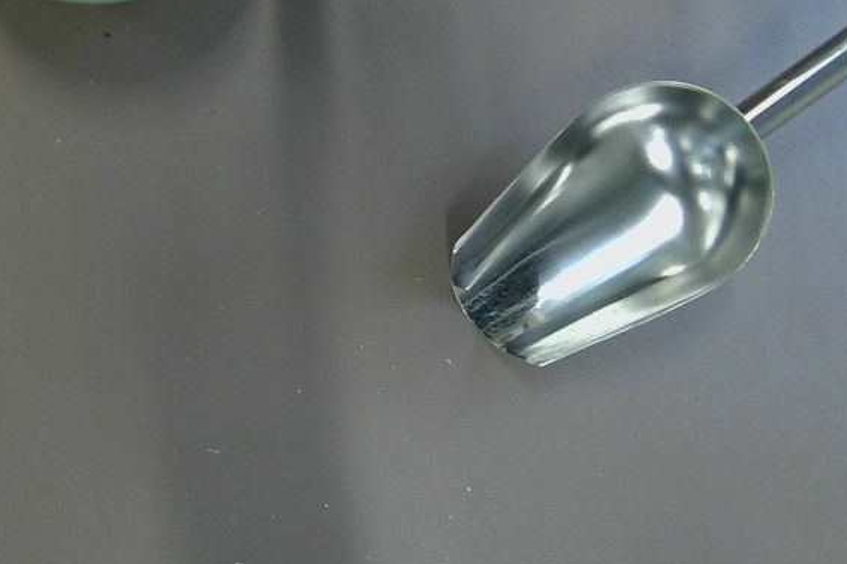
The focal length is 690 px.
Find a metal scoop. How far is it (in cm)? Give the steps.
Location: (611, 240)
Edge pixels: (635, 85), (727, 278)
Size in the image = sqrt((727 - 635)**2 + (278 - 85)**2) = 214 px
Actual size ~ 9.8 cm
Depth = focal length * actual size / size in the image = 690 * 9.8 / 214 = 31.6 cm
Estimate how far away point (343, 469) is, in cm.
34.5
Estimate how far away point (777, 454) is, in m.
0.347
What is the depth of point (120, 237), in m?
0.344
